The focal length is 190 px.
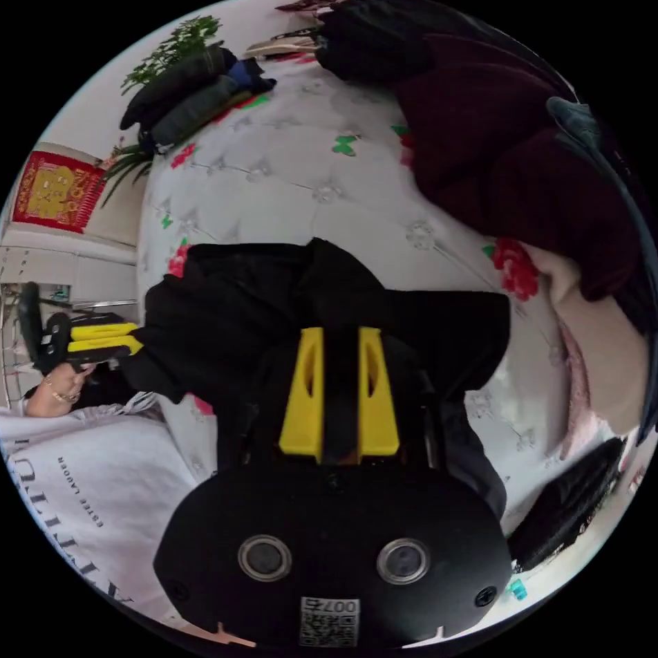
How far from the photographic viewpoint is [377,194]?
0.689 ft

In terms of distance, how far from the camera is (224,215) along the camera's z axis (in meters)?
0.256

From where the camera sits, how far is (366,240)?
0.694ft

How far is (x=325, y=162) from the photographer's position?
8.84 inches

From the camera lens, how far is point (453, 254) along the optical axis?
192mm

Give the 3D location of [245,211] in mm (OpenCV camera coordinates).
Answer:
(-127, -179, 247)

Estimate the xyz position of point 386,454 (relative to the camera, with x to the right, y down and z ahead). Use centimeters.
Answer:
(1.9, 4.3, 5.6)

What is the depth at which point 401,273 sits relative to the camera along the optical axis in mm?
203

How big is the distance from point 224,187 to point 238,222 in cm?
10.2

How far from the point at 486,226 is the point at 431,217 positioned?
2.68 inches

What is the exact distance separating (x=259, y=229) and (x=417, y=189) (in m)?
0.219

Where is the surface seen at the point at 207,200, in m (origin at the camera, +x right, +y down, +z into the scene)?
(-0.223, -0.238, 0.269)

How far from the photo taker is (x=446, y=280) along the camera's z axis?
19.3cm

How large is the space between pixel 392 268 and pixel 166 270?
1.279ft

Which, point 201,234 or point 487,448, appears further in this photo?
point 201,234

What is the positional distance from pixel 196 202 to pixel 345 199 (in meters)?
0.296

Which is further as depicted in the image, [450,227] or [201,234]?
[201,234]

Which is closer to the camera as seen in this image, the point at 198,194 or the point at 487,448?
the point at 487,448

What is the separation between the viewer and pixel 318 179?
226mm

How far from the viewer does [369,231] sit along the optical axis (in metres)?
0.211

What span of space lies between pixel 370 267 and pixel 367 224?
56 millimetres
